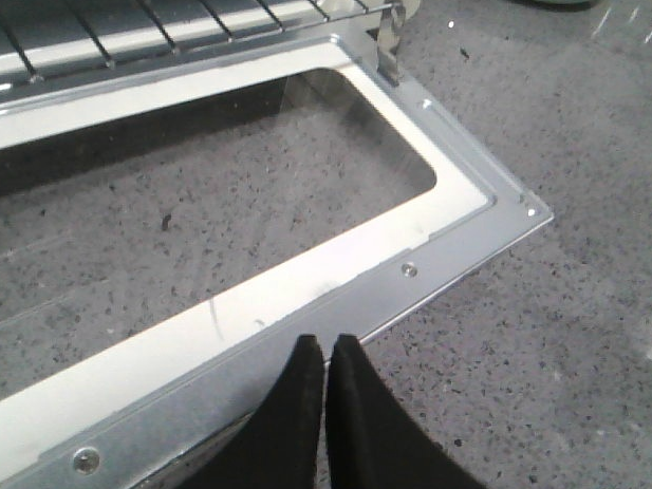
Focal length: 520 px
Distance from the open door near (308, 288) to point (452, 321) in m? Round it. It comes to 0.07 metres.
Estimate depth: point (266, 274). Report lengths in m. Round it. About 0.19 metres.
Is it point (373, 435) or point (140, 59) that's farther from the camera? That's point (140, 59).
